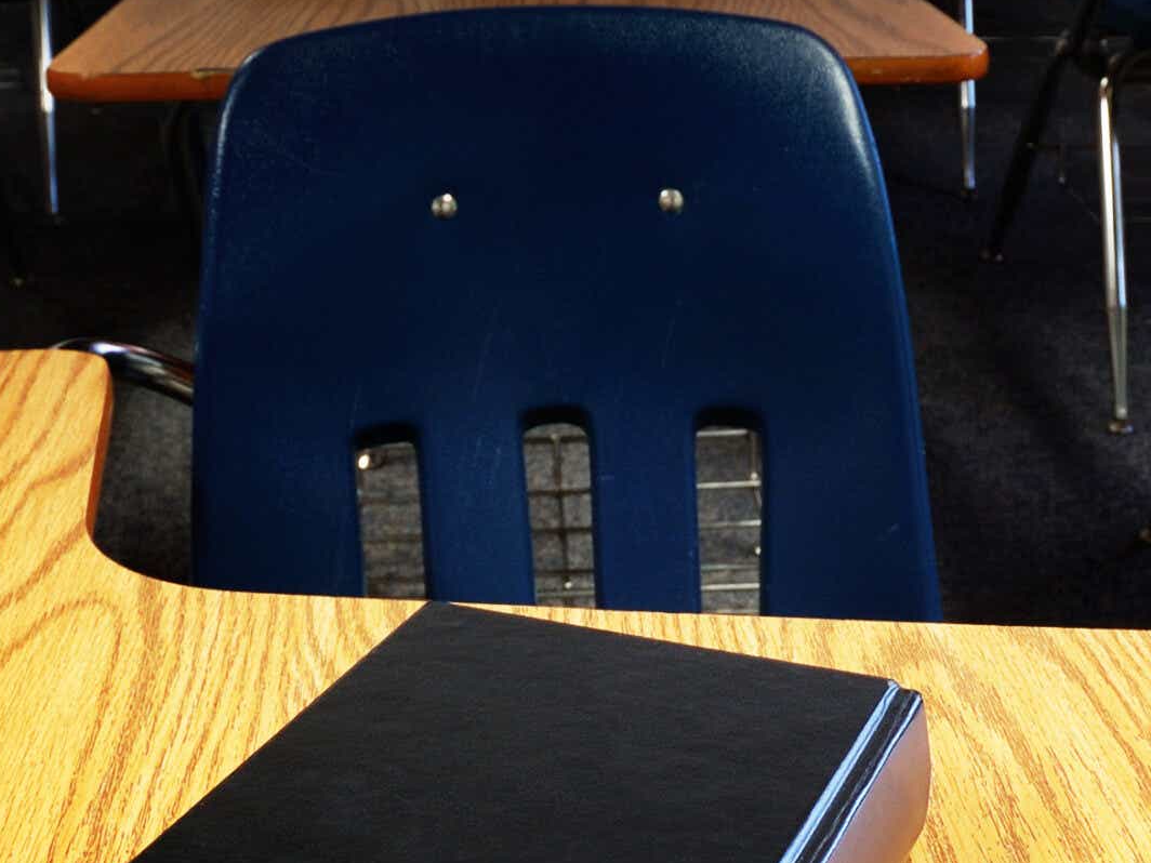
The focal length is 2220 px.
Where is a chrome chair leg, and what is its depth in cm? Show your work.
Pixel: (1112, 239)
Endpoints: (1112, 62), (1121, 435)
Span in pixels = sqrt((1121 - 1112)**2 + (435 - 62)**2) = 373 px
Physical span ~ 32.5 cm
Depth = focal length * physical span / span in pixels = 2220 * 32.5 / 373 = 193.4 cm
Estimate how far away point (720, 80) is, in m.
0.85
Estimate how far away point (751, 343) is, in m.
0.87
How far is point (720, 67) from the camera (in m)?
0.85
